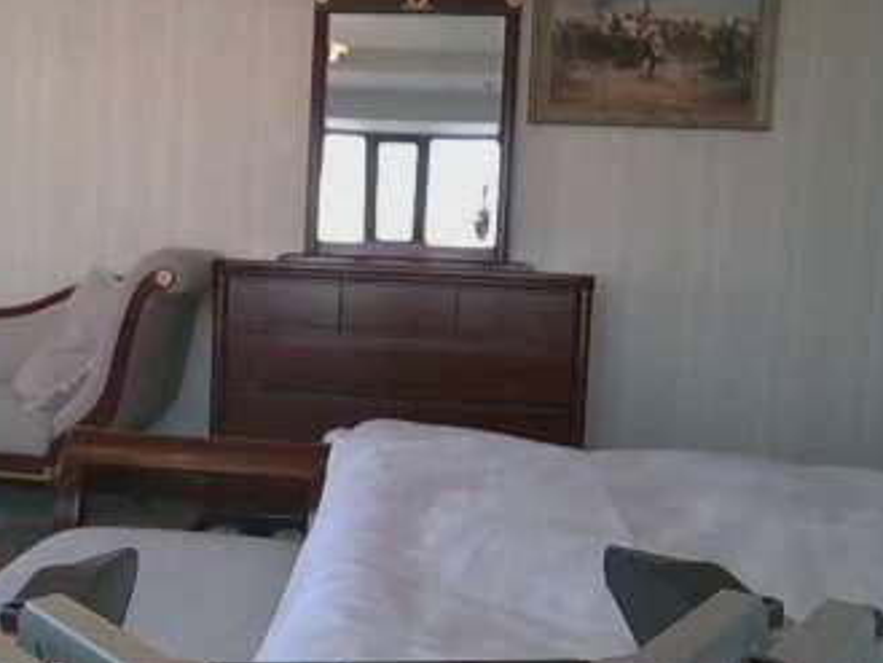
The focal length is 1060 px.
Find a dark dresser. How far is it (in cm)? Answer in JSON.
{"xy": [326, 342], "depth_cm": 323.2}
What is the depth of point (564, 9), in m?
3.542
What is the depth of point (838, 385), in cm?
352.9
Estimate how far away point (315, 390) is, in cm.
323.9
